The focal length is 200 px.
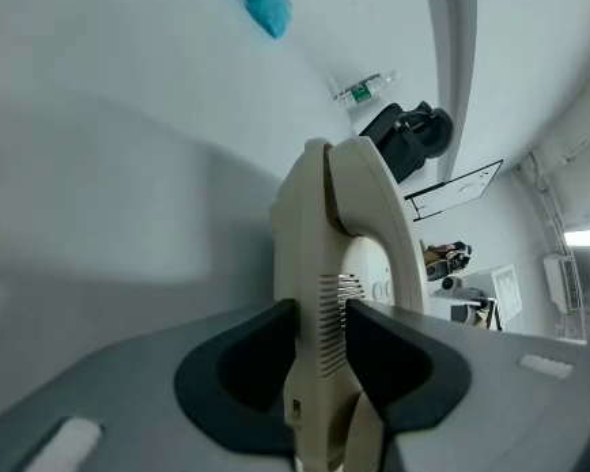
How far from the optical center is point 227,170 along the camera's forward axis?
6.29 inches

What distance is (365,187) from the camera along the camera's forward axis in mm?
99

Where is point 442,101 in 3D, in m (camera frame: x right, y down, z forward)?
(1.025, -0.925, 1.026)

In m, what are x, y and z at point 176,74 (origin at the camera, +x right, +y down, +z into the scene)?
(-0.103, -0.128, 0.128)

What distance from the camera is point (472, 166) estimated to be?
1824 mm

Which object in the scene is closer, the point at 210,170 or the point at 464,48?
the point at 210,170

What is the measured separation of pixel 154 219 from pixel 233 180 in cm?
7.4

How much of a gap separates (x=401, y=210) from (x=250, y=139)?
0.17 metres

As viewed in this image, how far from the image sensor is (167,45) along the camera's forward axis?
12.1 centimetres

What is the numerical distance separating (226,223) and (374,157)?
0.358ft

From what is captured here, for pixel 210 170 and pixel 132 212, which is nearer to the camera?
pixel 132 212

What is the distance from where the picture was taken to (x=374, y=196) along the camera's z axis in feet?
0.32

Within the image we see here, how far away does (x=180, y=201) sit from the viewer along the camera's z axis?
0.12 m

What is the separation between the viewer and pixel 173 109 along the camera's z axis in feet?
0.41

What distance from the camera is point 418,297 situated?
9.3cm

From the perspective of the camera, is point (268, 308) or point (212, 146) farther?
point (212, 146)

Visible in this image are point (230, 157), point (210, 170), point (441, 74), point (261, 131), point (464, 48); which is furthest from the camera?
point (441, 74)

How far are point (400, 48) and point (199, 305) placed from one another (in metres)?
1.25

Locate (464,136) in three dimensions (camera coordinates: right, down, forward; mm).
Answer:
(1406, -797, 1245)

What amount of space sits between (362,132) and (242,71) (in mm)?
1176

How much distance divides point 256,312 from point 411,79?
1403 mm

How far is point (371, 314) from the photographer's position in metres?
0.08

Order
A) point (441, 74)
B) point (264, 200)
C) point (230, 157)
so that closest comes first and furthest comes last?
point (230, 157) → point (264, 200) → point (441, 74)
